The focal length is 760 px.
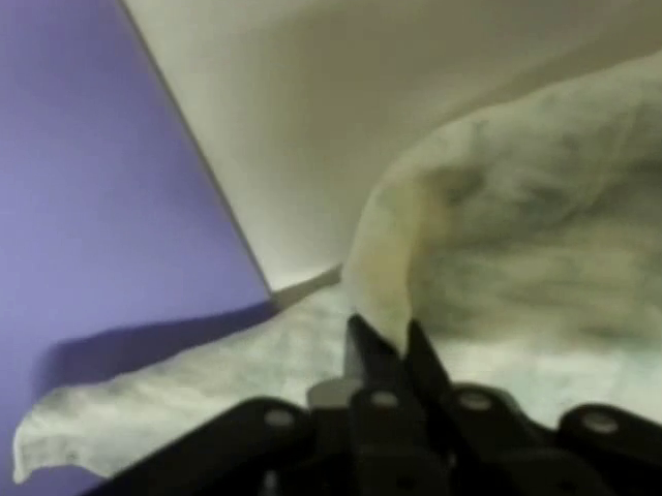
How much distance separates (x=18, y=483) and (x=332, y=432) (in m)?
0.111

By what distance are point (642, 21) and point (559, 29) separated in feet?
0.055

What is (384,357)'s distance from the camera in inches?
5.87

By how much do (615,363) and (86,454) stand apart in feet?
0.424

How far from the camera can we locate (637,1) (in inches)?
6.32

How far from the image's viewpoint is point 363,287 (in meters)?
0.165

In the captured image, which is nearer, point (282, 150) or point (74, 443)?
point (282, 150)

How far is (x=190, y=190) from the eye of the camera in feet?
0.548

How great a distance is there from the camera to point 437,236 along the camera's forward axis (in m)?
0.171

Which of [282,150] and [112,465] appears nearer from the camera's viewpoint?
[282,150]

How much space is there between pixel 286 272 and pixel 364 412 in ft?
0.188

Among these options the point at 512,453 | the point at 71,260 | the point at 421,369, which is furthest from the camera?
the point at 71,260

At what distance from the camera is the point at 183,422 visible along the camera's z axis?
0.595ft

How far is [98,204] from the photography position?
166mm

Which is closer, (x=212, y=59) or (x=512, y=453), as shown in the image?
(x=512, y=453)

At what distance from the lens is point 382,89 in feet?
0.526

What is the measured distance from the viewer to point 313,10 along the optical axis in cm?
15.2

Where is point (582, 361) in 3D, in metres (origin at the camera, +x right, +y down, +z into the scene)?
(0.056, 0.026, 0.178)

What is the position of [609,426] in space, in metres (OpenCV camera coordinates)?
(0.043, 0.028, 0.123)

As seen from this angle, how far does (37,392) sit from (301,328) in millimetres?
70

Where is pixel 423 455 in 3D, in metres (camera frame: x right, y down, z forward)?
(0.013, 0.029, 0.105)

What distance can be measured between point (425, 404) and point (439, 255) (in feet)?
0.153

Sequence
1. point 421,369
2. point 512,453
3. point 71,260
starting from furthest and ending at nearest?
point 71,260 > point 421,369 > point 512,453
